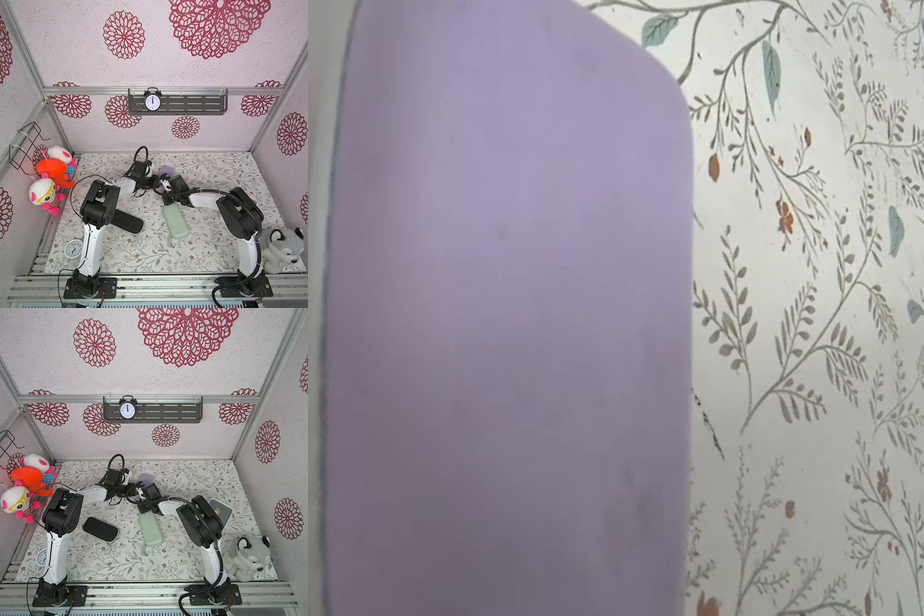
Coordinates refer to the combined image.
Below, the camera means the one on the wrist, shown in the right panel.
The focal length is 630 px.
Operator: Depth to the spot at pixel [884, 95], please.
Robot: 38.8 cm.
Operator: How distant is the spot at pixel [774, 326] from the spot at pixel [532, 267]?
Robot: 14.8 cm.
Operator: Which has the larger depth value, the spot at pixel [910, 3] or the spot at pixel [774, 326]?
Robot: The spot at pixel [910, 3].
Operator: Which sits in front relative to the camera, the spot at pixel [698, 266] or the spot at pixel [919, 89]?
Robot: The spot at pixel [698, 266].
